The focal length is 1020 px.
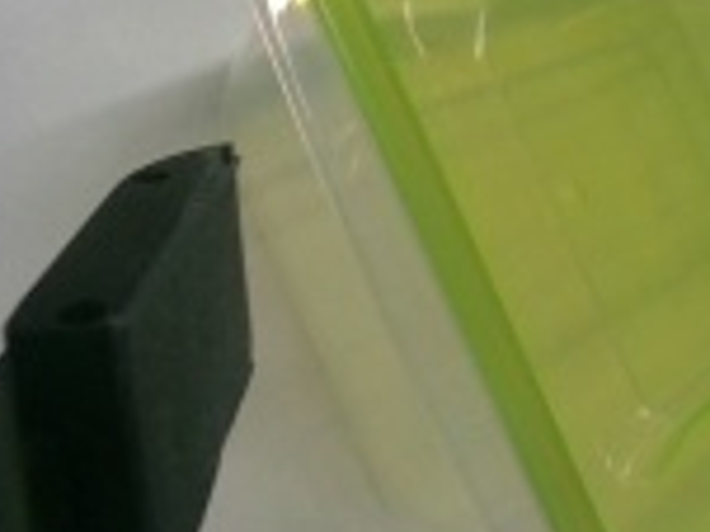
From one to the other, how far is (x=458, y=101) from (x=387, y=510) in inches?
2.83

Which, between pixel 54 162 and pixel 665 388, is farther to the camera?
pixel 665 388

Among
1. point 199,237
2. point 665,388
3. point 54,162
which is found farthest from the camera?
point 665,388

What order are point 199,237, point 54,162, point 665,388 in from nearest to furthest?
point 199,237, point 54,162, point 665,388

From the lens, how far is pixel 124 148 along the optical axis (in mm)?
145

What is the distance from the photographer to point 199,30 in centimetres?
15.7

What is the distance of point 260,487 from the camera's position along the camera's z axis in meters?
0.144

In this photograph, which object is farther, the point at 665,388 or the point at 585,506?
the point at 665,388

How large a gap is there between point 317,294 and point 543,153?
0.058m

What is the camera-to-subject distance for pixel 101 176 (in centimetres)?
14.2

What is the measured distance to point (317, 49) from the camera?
4.30 inches

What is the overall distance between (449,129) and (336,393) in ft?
0.172

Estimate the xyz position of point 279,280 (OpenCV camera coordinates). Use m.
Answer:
(-0.011, 0.002, 0.154)

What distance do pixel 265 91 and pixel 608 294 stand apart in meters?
0.076

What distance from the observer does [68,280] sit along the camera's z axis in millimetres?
79

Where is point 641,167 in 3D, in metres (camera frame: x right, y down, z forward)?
(0.059, -0.020, 0.204)

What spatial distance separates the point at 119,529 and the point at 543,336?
11.6cm

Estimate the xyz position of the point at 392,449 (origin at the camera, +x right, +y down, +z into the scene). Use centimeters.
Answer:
(0.6, 2.8, 15.7)

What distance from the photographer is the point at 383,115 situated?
0.360ft

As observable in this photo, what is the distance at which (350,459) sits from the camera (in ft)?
0.501

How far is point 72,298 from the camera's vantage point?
7.5cm

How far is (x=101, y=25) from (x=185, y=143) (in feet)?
0.066
